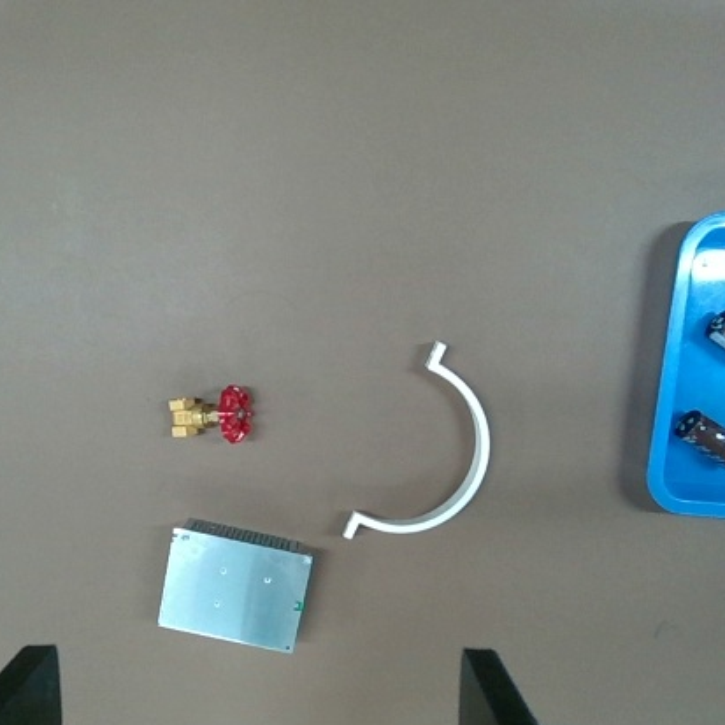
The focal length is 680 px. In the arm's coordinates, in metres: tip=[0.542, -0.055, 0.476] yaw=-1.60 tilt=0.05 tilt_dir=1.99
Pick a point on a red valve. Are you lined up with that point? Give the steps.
Red valve: pixel (236, 408)
Going straight down, the gripper lands at: (313, 439)
Offset right in the image ≈ -0.066 m
Offset up in the image ≈ 0.034 m
Image right, in the arm's axes = (cos(yaw), sin(yaw)) = (cos(-1.60), sin(-1.60)) = (-0.029, -1.000)
Image up, in the arm's axes = (-sin(yaw), cos(yaw)) = (1.000, -0.029)
Move = offset right × image right + offset up × image up = -0.066 × (-0.029, -1.000) + 0.034 × (1.000, -0.029) = (0.036, 0.065) m
New position = tip + move = (0.542, -0.055) + (0.036, 0.065) = (0.578, 0.010) m
Length of the move = √(0.036² + 0.065²) = 0.074 m
Lined up (within 0.02 m)? 0.074 ≥ 0.02, so no
